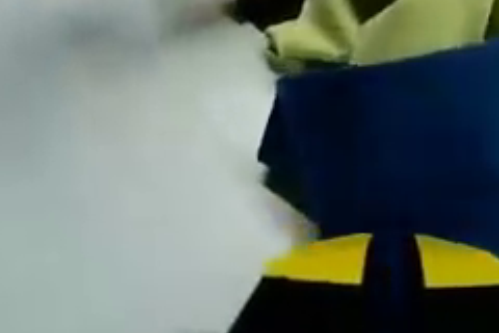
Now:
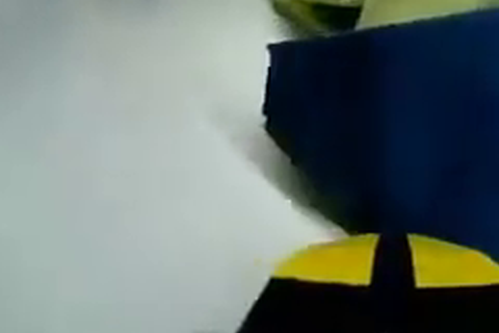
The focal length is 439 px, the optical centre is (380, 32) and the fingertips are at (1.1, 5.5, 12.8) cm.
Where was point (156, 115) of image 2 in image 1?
[160, 168]
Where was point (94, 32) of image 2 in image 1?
[96, 93]
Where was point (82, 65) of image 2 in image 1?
[86, 124]
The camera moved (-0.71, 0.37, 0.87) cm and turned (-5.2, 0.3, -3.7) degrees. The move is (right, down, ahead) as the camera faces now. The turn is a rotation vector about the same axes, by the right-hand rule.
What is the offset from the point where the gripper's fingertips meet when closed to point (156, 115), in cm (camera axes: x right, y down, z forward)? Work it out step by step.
Match in image 1: (160, 168)
Lens distortion: too large to triangulate
Depth by eye ≈ 13.9 cm
Right of the camera ≈ -7.9 cm
Down from the camera ≈ 2.9 cm
From the fingertips = (right, down, depth) - fingertips = (-7.9, 2.9, 13.9) - (1.1, 5.5, 12.8) = (-9.0, -2.6, 1.1) cm
Between the fingers? no
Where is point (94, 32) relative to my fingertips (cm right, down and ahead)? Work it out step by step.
Match in image 1: (96, 93)
Lens distortion: too large to triangulate
Depth by eye ≈ 16.2 cm
Right of the camera ≈ -12.5 cm
Down from the camera ≈ 0.0 cm
From the fingertips = (right, down, depth) - fingertips = (-12.5, 0.0, 16.2) - (1.1, 5.5, 12.8) = (-13.6, -5.5, 3.4) cm
Between the fingers? no
